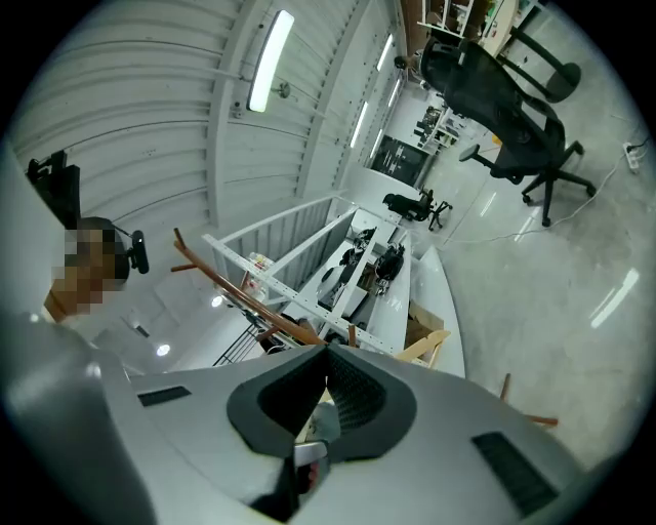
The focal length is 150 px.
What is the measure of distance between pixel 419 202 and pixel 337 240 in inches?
58.20

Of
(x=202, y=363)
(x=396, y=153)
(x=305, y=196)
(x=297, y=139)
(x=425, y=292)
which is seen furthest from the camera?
(x=396, y=153)

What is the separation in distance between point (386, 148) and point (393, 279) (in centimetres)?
564.2

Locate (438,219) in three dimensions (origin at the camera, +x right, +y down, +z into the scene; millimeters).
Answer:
(1801, -735, 2164)

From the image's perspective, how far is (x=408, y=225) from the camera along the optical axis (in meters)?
4.29

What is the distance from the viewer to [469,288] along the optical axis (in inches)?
40.41

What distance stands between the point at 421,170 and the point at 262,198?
5.49 m

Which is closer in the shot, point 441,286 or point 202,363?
point 441,286

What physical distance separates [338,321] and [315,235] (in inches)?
26.94

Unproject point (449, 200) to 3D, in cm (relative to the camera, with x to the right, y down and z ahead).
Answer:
(208.7, -110.7, 214.3)

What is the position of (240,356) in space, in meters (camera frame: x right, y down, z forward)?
(-2.852, 2.983, 4.223)

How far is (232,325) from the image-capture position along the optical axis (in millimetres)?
4662

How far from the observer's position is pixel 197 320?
3.42 m

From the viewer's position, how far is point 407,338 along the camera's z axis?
40.58 inches

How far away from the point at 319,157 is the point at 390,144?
146.84 inches

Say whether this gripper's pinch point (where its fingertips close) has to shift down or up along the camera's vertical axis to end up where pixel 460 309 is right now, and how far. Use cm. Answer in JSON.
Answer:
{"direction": "down", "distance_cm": 31.7}

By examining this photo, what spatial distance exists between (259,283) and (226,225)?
1319 millimetres

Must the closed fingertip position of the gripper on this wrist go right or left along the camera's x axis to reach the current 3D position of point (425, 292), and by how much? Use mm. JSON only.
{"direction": "right", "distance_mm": 1040}

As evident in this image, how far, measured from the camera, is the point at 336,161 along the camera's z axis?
3.38m

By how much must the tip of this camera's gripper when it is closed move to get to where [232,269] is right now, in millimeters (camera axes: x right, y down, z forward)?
(-669, -23, 886)

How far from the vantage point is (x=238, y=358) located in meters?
4.14

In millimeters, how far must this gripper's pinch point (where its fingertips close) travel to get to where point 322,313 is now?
600

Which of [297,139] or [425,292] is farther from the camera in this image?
[297,139]

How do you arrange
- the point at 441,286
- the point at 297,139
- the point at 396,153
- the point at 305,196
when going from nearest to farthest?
the point at 441,286 → the point at 297,139 → the point at 305,196 → the point at 396,153

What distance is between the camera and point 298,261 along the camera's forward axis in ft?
3.65

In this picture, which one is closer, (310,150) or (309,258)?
(309,258)

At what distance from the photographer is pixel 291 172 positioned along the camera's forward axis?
7.715 feet
